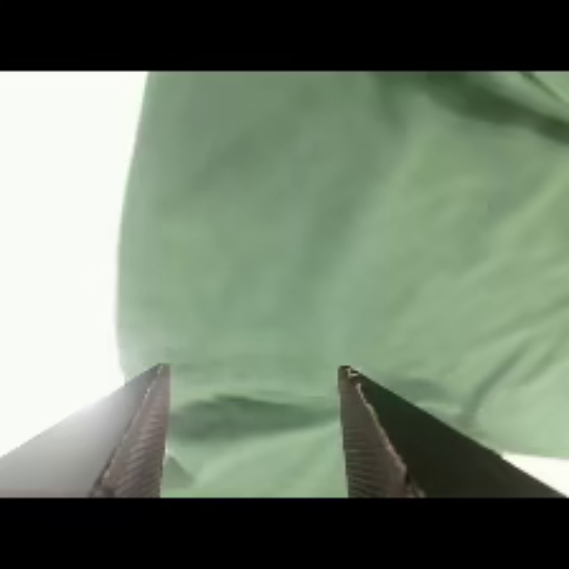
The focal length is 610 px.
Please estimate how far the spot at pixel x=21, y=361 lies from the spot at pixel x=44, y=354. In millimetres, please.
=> 8 mm
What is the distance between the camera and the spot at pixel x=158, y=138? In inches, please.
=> 8.1 in
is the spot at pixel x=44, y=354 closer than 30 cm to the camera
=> Yep
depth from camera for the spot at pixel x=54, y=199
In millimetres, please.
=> 200 mm
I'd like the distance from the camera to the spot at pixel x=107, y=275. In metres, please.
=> 0.225 m
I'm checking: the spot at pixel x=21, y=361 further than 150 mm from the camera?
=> Yep
